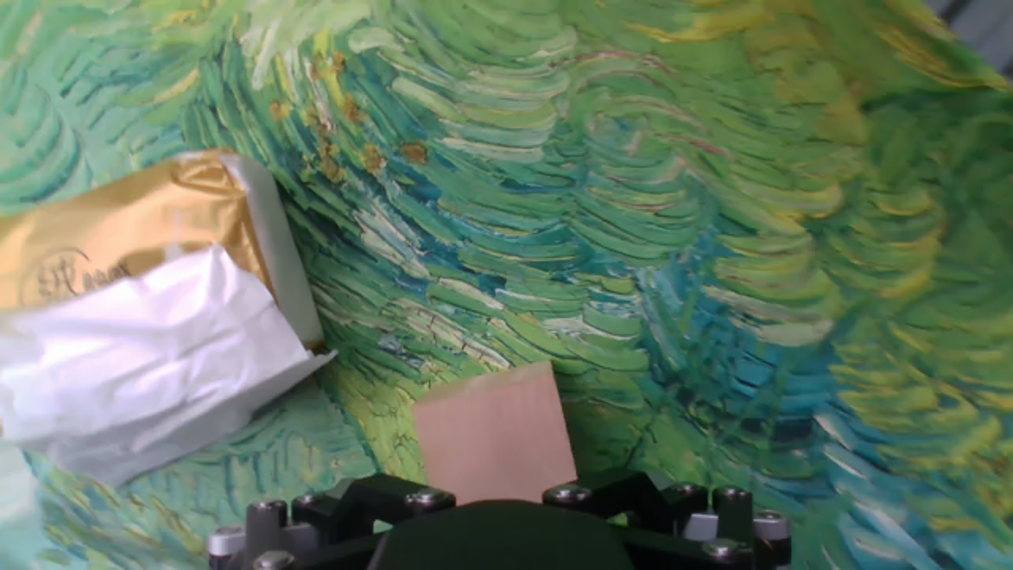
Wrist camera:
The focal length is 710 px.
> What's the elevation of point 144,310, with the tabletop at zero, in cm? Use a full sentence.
Point 144,310 is 6 centimeters above the tabletop.
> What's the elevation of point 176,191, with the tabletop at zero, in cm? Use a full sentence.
Relative to the tabletop, the height of point 176,191 is 5 centimeters.
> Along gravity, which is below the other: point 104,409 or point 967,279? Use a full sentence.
The one that's lower is point 967,279.
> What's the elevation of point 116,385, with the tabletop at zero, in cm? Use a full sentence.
Measured up from the tabletop, point 116,385 is at 6 centimeters.
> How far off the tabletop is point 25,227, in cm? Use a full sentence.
Point 25,227 is 5 centimeters above the tabletop.
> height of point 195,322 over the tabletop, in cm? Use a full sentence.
Measured up from the tabletop, point 195,322 is at 6 centimeters.
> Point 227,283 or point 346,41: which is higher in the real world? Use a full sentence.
Of point 227,283 and point 346,41, point 227,283 is higher.
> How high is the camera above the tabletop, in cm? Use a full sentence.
The camera is 35 centimeters above the tabletop.
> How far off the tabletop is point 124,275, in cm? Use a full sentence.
Relative to the tabletop, the height of point 124,275 is 6 centimeters.
